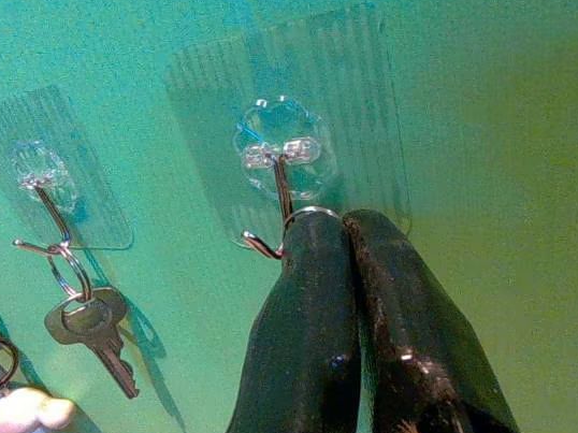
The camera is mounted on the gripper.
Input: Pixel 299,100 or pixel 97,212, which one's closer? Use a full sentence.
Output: Between pixel 97,212 and pixel 299,100, the one that comes first in depth is pixel 299,100.
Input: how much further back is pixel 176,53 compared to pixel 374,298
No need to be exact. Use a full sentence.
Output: The depth of pixel 176,53 exceeds that of pixel 374,298 by 29 mm.
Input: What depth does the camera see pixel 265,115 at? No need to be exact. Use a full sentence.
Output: From where the picture was taken, pixel 265,115 is about 100 mm away.
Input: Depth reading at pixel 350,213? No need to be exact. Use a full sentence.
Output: The distance between the camera and pixel 350,213 comes out to 103 mm.
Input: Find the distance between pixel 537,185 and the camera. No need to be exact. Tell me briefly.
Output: Along the camera's viewing axis, pixel 537,185 is 84 mm out.
